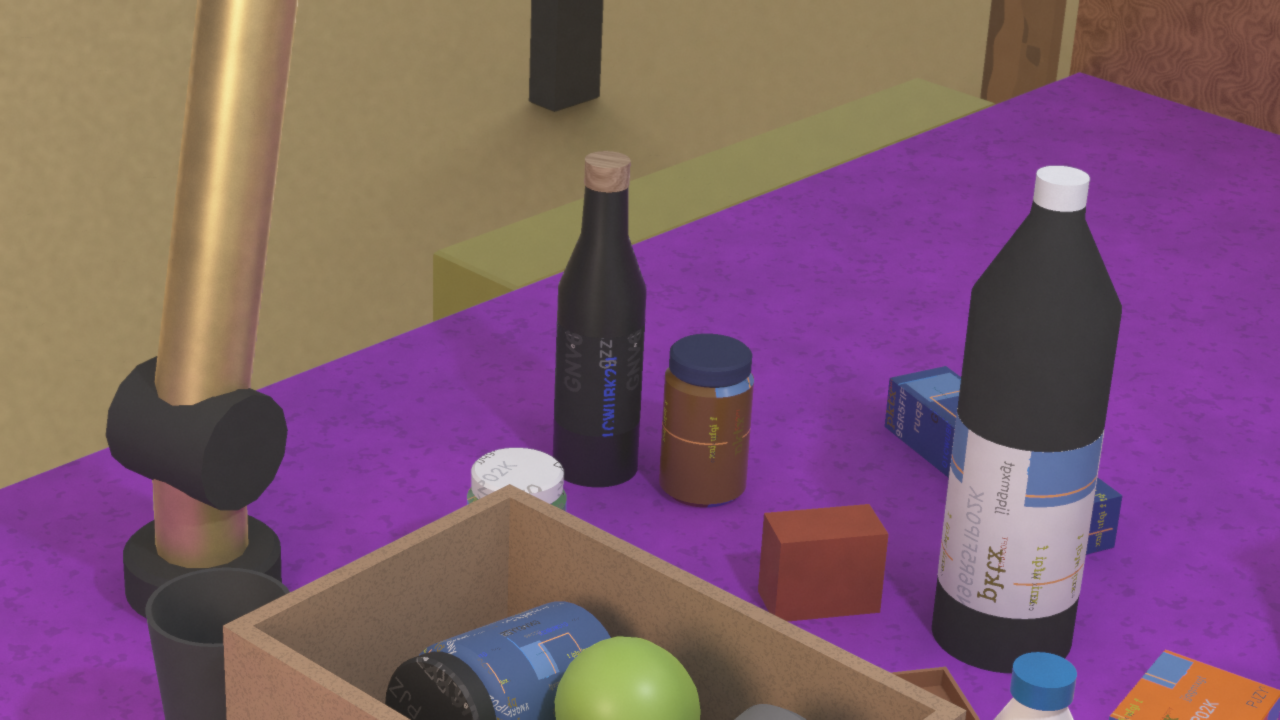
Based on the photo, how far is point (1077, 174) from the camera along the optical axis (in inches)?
53.13

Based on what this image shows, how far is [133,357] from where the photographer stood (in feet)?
11.976

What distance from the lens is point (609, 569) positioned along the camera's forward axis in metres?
1.237

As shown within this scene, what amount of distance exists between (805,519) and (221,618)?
383 millimetres

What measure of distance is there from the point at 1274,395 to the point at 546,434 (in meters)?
0.563

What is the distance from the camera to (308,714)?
1123mm

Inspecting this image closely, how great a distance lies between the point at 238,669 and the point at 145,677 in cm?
27.1

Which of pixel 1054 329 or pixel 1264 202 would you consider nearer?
pixel 1054 329

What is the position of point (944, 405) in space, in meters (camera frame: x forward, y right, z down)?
(1.673, 0.216, 0.032)

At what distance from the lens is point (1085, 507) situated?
4.636 ft

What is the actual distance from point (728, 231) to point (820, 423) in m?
0.351

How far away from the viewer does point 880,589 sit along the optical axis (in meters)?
1.494

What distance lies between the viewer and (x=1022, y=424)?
1372 mm

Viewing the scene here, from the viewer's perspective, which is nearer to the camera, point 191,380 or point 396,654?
point 396,654

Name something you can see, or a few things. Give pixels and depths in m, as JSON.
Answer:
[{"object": "block", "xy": [822, 562], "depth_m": 1.474}]

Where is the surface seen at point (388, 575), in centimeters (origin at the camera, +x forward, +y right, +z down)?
(121.7, -13.0, 11.1)

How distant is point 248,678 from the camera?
1.149 m

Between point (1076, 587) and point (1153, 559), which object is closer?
point (1076, 587)
